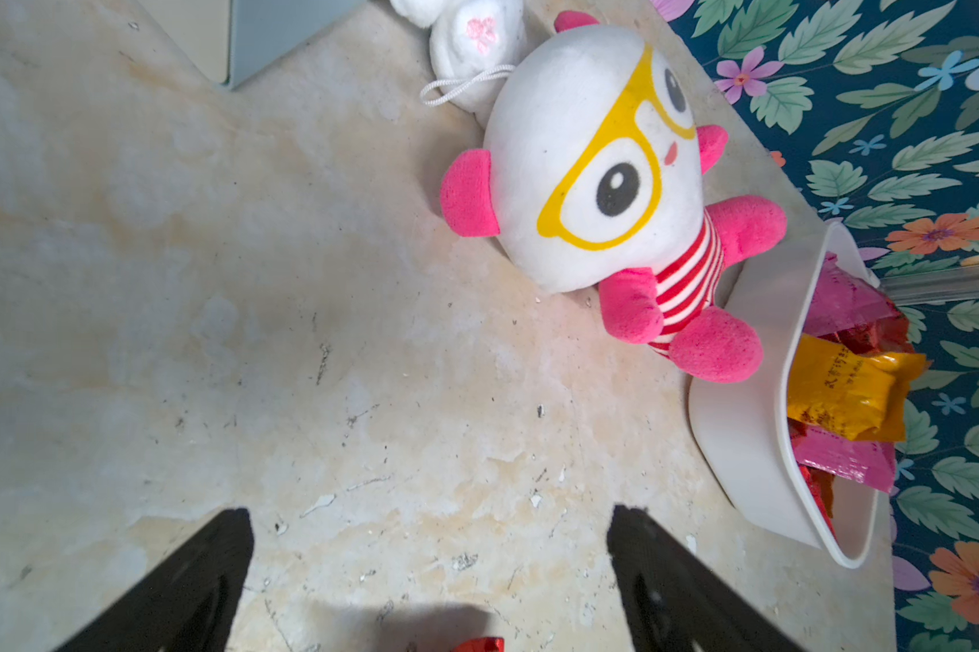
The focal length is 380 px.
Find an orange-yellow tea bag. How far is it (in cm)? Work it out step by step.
Pixel: (848, 392)
Edges: (846, 438), (860, 356)
Span in the image = √((860 − 846)² + (438 − 356)²) = 83 px
Physical span ≈ 4.9 cm
Distance = focal length × physical span / span in the image = 380 × 4.9 / 83 = 22.4 cm
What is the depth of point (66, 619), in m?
0.121
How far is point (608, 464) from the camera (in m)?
0.250
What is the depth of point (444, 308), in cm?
20.3
